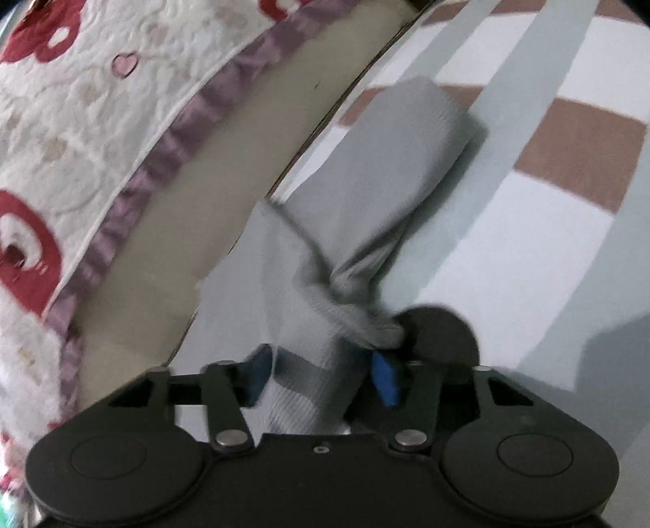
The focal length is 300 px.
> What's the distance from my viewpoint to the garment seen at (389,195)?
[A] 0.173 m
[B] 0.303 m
A
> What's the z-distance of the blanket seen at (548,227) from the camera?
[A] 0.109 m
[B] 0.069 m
A
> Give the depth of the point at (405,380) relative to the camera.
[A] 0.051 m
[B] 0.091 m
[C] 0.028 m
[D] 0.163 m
B
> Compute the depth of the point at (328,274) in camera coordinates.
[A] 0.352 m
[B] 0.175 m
B
